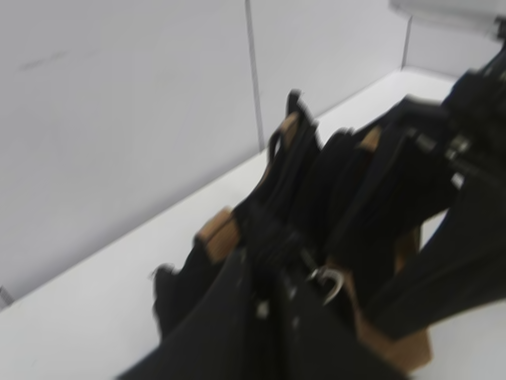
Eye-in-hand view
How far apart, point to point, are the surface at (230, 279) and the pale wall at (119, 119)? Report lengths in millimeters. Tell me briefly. approx 376 millimetres
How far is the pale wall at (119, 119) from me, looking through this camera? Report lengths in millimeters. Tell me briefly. 432 millimetres or so.
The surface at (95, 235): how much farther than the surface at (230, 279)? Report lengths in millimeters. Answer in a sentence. I'd say 377 millimetres.
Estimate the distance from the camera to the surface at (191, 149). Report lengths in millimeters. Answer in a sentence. I'd estimate 520 millimetres.
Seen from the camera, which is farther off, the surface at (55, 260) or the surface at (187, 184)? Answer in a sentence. The surface at (187, 184) is farther.
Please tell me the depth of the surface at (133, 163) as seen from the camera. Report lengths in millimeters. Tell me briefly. Estimated at 469 millimetres.
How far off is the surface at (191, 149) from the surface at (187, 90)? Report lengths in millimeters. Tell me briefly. ~82 millimetres
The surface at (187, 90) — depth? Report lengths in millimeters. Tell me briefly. About 476 millimetres from the camera.
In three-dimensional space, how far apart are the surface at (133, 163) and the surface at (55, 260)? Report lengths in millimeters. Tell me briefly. 141 millimetres or so.
